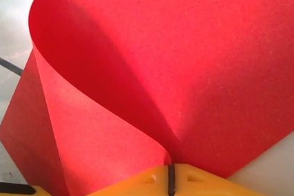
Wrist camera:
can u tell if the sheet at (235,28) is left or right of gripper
Right
